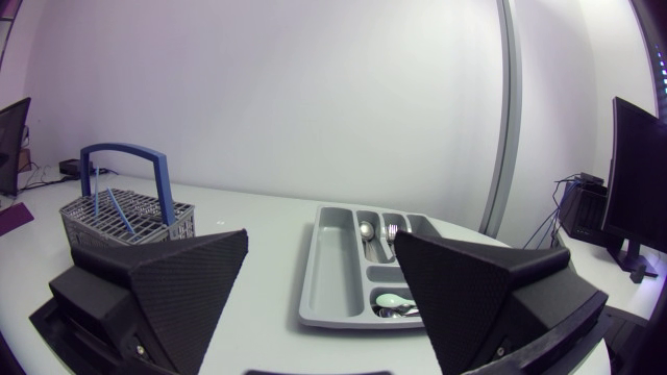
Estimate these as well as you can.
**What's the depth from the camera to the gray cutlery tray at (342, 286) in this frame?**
36.4 cm

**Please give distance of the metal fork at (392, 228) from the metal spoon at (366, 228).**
7.2 cm

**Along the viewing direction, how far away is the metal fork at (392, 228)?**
56.5 cm

